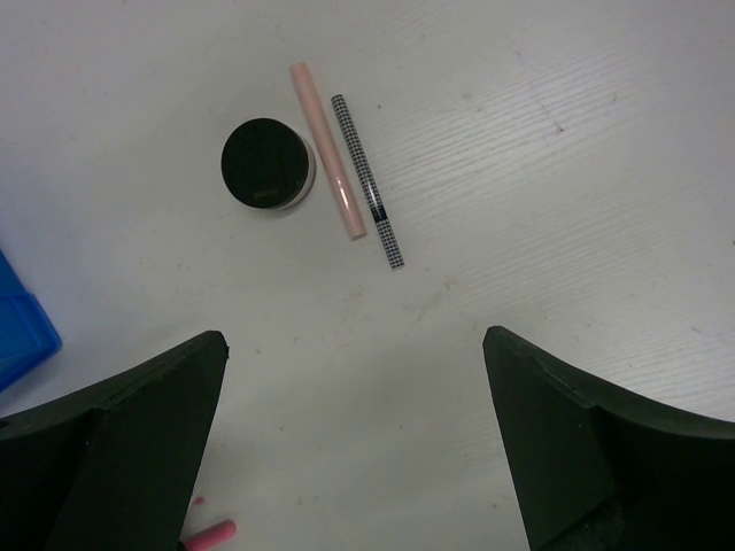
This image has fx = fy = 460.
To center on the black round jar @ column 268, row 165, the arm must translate left.
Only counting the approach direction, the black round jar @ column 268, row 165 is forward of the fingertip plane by 0.18 m.
